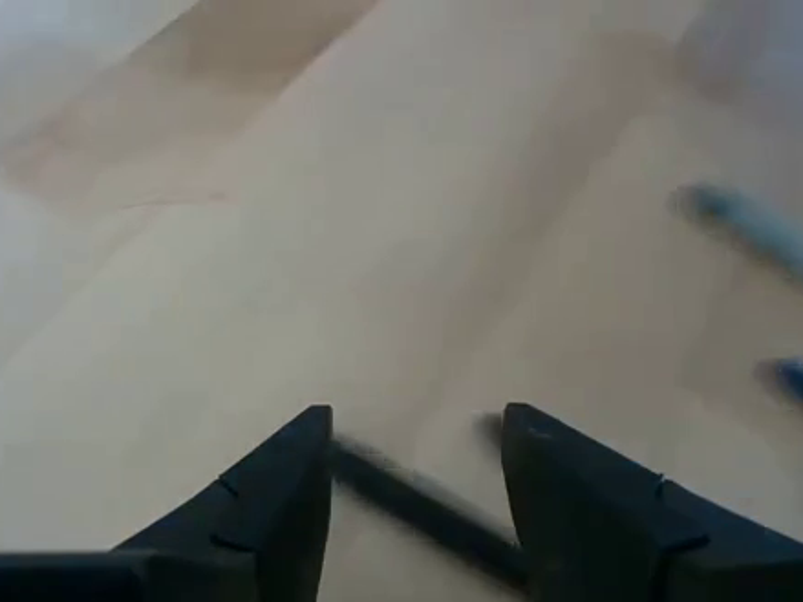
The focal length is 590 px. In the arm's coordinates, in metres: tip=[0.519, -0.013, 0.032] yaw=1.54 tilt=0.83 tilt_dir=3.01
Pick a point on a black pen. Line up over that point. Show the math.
Black pen: at (414, 516)
Going straight down, the gripper lands at: (390, 479)
Error right in the picture ≈ 0.005 m
Error up in the picture ≈ -0.008 m
Picture right, in the arm's axes = (cos(yaw), sin(yaw)) = (cos(1.54), sin(1.54)) = (0.031, 1.000)
Picture up, in the arm's axes = (-sin(yaw), cos(yaw)) = (-1.000, 0.031)
Move = error right × picture right + error up × picture up = 0.005 × (0.031, 1.000) + (-0.008) × (-1.000, 0.031) = (0.008, 0.005) m
Goal = tip + move = (0.519, -0.013) + (0.008, 0.005) = (0.527, -0.008) m
Distance to move = √(0.008² + 0.005²) = 0.009 m
Lined up to begin with (within 0.02 m)? 0.009 < 0.02, so yes
